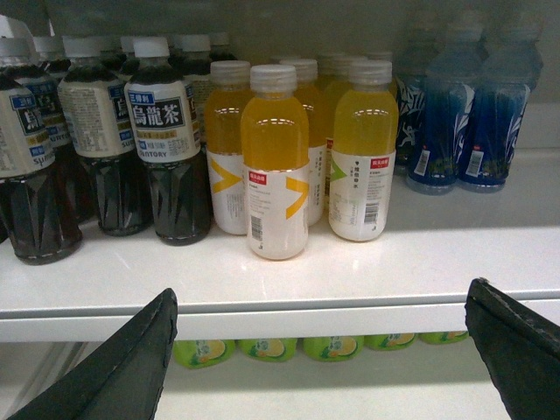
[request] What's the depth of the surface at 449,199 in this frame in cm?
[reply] Around 48.1 cm
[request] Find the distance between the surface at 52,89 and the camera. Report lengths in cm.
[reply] Around 34.5 cm
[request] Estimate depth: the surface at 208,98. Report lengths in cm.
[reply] Around 34.8 cm
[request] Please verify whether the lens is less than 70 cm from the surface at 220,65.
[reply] Yep
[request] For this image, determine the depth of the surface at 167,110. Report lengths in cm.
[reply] Around 31.5 cm
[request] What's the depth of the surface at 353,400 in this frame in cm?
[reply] Around 48.4 cm
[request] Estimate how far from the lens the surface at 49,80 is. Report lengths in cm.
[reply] Around 34.3 cm
